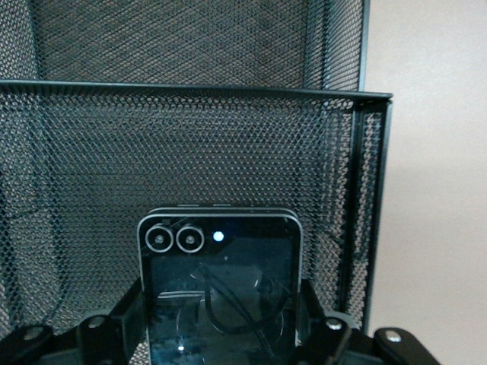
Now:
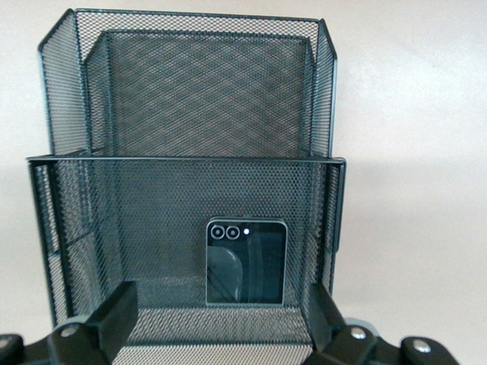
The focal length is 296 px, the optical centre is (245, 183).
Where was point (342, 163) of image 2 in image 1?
[391, 99]
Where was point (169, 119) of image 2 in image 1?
[122, 74]
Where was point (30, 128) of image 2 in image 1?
out of view
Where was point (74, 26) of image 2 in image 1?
out of view
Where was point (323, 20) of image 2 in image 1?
out of view
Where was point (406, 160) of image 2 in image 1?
[449, 131]
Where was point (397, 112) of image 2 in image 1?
[437, 66]
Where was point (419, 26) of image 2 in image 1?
out of view
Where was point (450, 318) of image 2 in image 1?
out of view
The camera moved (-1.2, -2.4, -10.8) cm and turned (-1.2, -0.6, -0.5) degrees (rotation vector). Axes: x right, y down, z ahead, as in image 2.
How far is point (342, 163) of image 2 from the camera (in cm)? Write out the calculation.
In image 1: (391, 99)
Lens distortion: small
With the camera's turn undone = (391, 99) rotated by (1.2, 0.6, 0.5) degrees = (397, 93)
Disparity in y = 93 - 163 = -70 px
Pixels from centre = 93 - 183 = -90 px
Depth = (focal length * move down - pixels from centre * move ahead) / disparity = (296 * (-2.4) - (-90) * (-10.8)) / (-70) = (-710.4 - 972) / (-70) = -1682.4 / (-70) = 24.0 cm
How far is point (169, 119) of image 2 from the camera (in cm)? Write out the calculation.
In image 1: (122, 74)
Lens distortion: small
With the camera's turn undone = (122, 74) rotated by (1.2, 0.6, 0.5) degrees = (126, 66)
Disparity in y = 66 - 119 = -53 px
Pixels from centre = 66 - 183 = -117 px
Depth = (focal length * move down - pixels from centre * move ahead) / disparity = (296 * (-2.4) - (-117) * (-10.8)) / (-53) = (-710.4 - 1263.6) / (-53) = -1974 / (-53) = 37.2 cm
